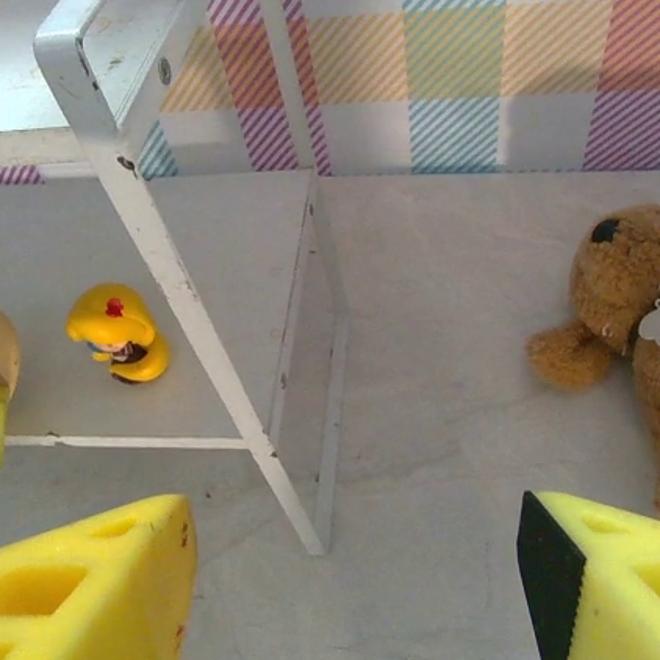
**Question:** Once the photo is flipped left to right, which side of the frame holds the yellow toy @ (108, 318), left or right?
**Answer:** right

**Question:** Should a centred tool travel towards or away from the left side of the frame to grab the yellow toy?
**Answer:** towards

